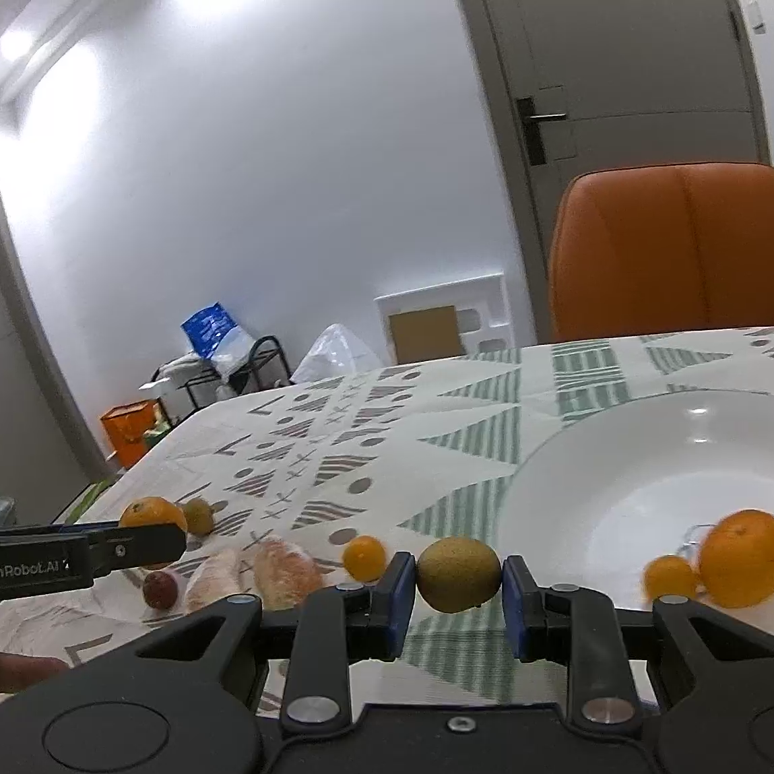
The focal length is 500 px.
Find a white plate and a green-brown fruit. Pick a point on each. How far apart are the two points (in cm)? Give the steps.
White plate: at (614, 490), depth: about 26.3 cm
Green-brown fruit: at (456, 570), depth: about 12.7 cm
Difference across the image: about 8.4 cm
Depth difference = 26.3 - 12.7 = 13.6 cm
Total distance = sqrt(difference across the image^2 + depth difference^2) = sqrt(8.4^2 + 13.6^2) = 16.0 cm
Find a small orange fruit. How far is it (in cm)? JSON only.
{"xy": [744, 558], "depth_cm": 17.3}
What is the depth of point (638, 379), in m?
0.368
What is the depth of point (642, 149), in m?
1.291
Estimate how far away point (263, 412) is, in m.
0.513
